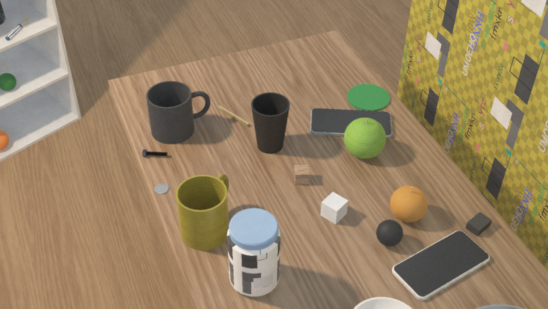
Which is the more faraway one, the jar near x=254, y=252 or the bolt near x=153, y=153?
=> bolt
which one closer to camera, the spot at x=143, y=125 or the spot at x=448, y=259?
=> spot at x=448, y=259
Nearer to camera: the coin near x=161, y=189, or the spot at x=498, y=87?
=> coin near x=161, y=189
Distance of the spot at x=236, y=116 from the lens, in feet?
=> 4.5
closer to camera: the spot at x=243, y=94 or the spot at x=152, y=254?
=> spot at x=243, y=94
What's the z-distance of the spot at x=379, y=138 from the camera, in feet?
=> 4.1
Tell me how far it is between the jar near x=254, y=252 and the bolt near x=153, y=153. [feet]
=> 1.2
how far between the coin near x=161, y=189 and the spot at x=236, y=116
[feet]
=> 0.8
